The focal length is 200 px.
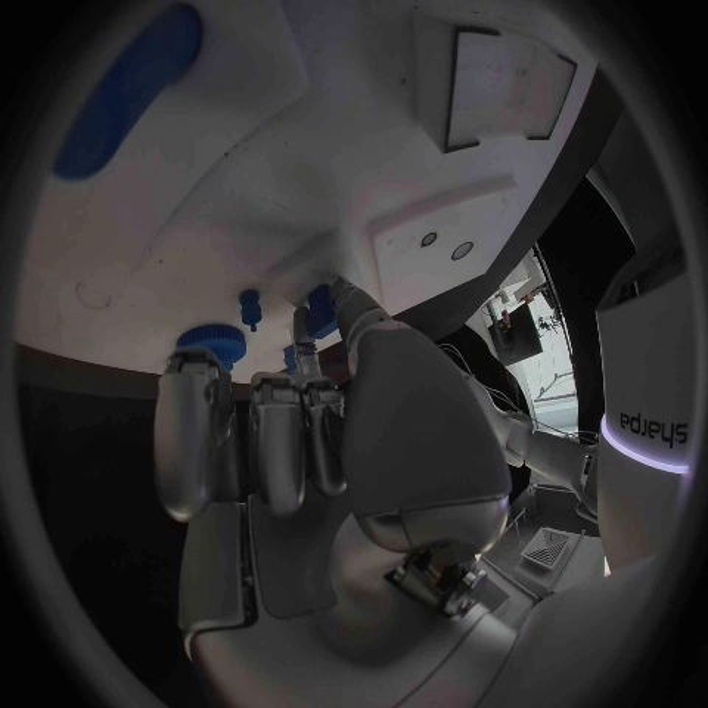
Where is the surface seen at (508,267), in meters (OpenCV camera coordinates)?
(0.265, -0.115, 0.255)

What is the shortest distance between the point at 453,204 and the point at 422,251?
0.133 feet

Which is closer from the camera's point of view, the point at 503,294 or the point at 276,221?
the point at 276,221

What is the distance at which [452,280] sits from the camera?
0.213m

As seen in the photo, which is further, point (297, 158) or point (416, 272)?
point (416, 272)

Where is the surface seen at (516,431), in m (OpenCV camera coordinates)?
(0.441, 0.164, 0.393)

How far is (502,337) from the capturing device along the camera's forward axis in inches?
53.51

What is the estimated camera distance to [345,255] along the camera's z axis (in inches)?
4.80

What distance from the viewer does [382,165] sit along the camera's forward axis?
0.251 ft

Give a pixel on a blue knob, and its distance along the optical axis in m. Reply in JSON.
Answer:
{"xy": [213, 344], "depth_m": 0.131}

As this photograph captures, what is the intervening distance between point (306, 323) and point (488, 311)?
1.800 metres

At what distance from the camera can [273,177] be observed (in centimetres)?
6.6

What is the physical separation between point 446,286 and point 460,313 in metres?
0.231

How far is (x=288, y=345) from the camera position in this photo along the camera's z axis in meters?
0.225

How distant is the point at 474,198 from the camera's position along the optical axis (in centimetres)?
9.8

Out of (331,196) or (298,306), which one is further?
(298,306)

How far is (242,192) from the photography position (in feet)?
0.212
